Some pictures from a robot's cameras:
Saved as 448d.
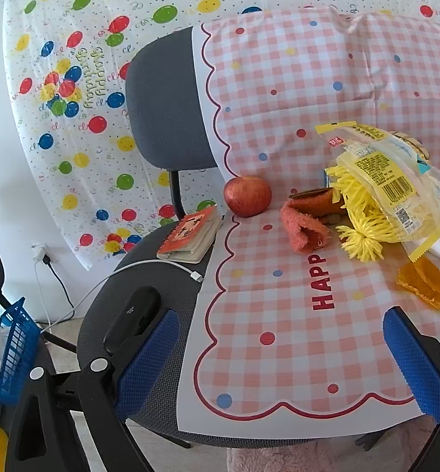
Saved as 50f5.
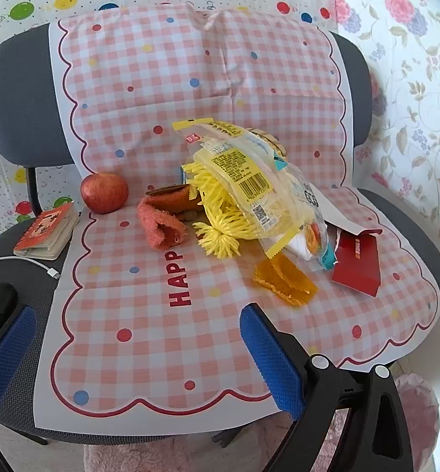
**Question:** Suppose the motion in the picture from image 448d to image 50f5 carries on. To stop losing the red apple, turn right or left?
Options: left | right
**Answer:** left

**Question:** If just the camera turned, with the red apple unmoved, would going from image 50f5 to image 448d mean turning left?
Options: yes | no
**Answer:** yes

